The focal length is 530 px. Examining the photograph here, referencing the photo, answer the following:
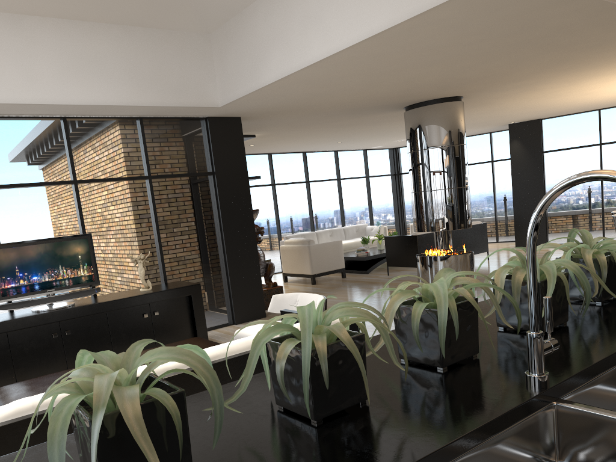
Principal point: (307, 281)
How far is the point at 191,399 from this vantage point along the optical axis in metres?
1.24

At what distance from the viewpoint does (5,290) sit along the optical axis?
17.0 feet

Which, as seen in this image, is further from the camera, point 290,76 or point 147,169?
point 147,169

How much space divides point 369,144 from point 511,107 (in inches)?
163

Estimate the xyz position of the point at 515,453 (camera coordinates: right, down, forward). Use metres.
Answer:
(0.39, 0.32, 1.00)

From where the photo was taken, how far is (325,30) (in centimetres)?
460

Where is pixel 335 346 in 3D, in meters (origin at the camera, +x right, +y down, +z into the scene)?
(0.05, 0.13, 1.03)

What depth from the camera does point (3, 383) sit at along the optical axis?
198 inches

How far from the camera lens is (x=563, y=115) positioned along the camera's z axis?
1112 centimetres

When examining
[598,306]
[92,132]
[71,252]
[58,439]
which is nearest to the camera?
[58,439]

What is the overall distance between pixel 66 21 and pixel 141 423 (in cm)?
569

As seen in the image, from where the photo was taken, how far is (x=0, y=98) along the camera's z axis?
494 cm

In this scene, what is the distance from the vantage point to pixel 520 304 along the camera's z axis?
4.81 ft

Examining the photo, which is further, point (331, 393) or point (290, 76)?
point (290, 76)

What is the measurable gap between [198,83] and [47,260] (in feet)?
8.45

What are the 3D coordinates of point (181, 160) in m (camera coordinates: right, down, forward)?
(-1.59, -1.53, 6.71)

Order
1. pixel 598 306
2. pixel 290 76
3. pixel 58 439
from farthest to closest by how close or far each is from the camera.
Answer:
pixel 290 76
pixel 598 306
pixel 58 439

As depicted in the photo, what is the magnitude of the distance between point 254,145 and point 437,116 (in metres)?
4.11

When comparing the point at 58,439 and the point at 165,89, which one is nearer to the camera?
the point at 58,439

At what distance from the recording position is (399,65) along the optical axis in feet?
17.1

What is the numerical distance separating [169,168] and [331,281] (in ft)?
14.4

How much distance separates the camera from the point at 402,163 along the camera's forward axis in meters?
14.4

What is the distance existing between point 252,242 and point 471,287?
6126 millimetres
